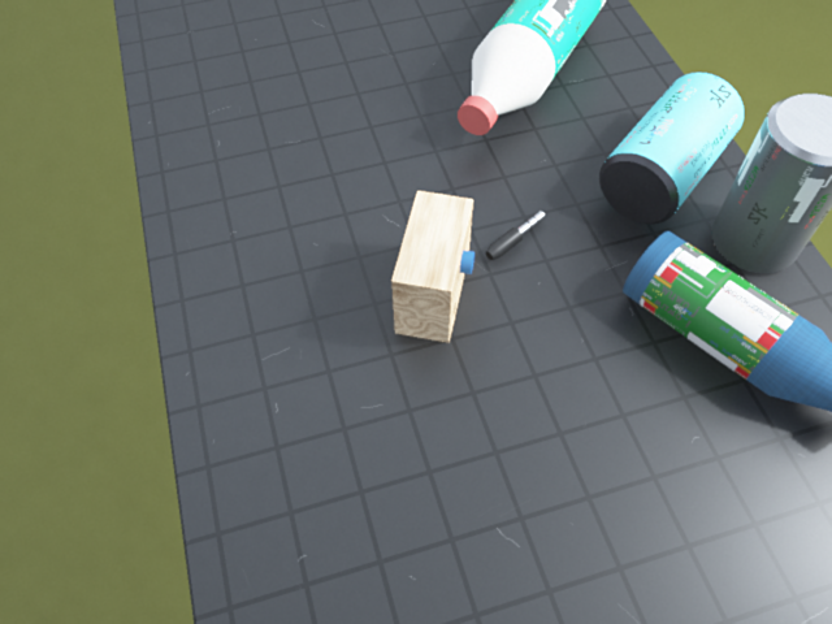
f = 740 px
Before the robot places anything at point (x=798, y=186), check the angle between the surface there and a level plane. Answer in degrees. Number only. 90
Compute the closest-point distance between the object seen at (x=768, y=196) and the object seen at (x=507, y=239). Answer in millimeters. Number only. 130
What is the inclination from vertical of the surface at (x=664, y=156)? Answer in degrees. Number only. 75
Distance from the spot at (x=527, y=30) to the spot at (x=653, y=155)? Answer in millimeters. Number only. 164
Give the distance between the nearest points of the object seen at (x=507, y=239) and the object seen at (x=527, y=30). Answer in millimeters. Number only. 82
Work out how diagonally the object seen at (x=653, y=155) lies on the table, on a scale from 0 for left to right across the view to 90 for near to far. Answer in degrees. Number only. 52
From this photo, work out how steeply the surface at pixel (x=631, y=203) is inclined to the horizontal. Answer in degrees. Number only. 90
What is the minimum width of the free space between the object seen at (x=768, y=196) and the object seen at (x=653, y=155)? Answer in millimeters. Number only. 24
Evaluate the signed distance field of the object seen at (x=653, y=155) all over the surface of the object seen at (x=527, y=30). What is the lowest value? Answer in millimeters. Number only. 86
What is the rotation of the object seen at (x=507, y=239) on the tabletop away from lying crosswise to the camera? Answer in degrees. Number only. 43
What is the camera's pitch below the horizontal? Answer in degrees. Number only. 57
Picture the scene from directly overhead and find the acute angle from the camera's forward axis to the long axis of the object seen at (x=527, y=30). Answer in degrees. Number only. 30
